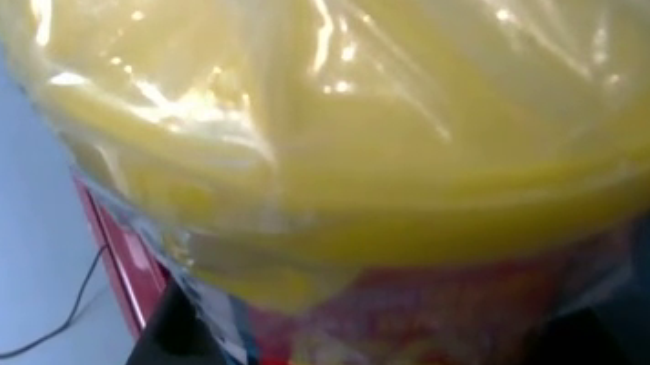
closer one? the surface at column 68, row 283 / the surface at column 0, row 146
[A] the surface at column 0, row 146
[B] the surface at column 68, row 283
[B]
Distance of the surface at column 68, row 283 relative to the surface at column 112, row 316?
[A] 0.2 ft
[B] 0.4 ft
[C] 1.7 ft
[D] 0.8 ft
[B]
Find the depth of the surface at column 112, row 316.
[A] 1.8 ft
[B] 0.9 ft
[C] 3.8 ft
[C]
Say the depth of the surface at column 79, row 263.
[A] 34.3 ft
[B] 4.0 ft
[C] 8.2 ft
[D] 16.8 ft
[B]
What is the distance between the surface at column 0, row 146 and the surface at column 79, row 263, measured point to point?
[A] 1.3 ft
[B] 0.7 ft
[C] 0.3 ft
[A]
